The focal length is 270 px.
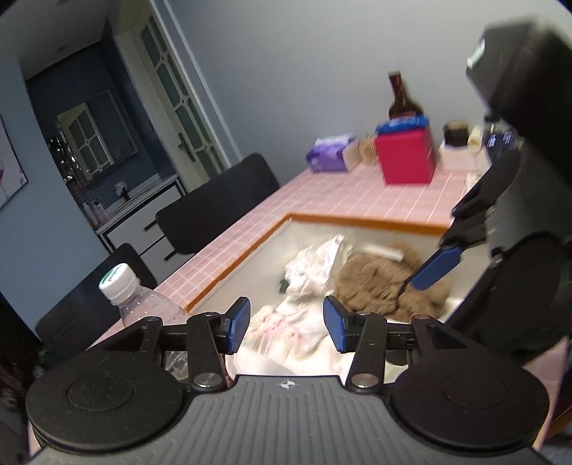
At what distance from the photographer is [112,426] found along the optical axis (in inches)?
1.42

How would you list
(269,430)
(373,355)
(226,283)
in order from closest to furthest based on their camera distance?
(269,430) < (373,355) < (226,283)

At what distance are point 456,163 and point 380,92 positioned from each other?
29.3 centimetres

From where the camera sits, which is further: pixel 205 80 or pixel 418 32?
pixel 205 80

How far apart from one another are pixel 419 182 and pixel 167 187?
1916 millimetres

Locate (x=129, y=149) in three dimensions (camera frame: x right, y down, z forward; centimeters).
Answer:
(-148.8, -83.7, 206.5)

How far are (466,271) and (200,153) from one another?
1873 mm

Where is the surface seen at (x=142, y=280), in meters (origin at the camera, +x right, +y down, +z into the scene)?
(-0.407, 0.114, 0.658)

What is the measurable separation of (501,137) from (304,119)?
27.28 inches

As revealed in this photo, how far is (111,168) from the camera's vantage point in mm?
1982

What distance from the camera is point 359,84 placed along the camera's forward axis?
66.0 cm

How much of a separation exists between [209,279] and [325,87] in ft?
2.162

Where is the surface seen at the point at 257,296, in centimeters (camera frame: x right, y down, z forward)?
(-4.7, 8.3, 38.8)

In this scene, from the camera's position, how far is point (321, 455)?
0.037 metres

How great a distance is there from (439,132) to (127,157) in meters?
2.452

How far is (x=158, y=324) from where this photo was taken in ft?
0.300

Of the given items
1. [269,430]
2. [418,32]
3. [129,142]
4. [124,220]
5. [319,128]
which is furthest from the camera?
[129,142]

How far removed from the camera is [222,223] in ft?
2.712

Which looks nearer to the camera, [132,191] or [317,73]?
[317,73]

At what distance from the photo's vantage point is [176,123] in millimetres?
1745

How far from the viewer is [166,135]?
1771 mm

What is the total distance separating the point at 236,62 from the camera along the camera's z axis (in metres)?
0.885
